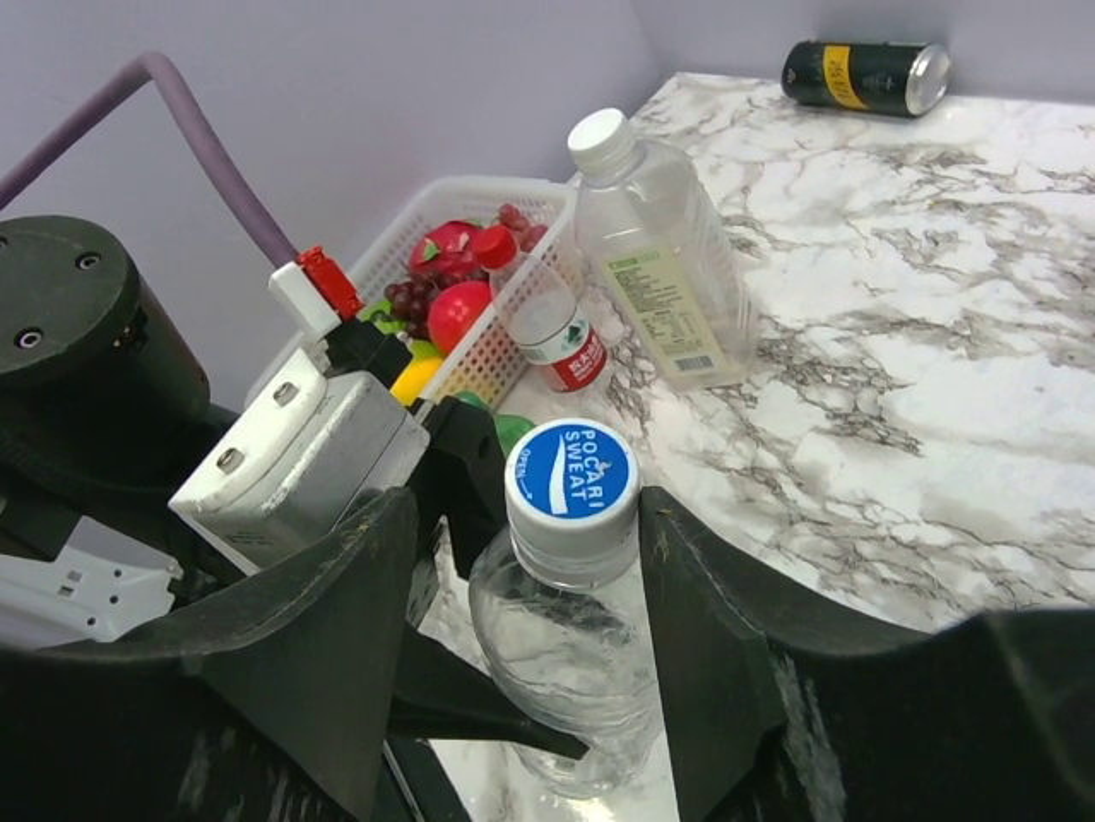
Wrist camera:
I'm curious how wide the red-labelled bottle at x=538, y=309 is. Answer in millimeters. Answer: 59 millimeters.
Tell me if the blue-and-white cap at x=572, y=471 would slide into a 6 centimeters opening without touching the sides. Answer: Yes.
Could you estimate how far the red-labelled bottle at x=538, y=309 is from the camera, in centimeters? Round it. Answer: 53 centimeters.
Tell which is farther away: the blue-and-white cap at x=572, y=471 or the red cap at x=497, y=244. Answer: The red cap.
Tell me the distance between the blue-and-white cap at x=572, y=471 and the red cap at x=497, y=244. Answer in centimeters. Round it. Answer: 38 centimeters.
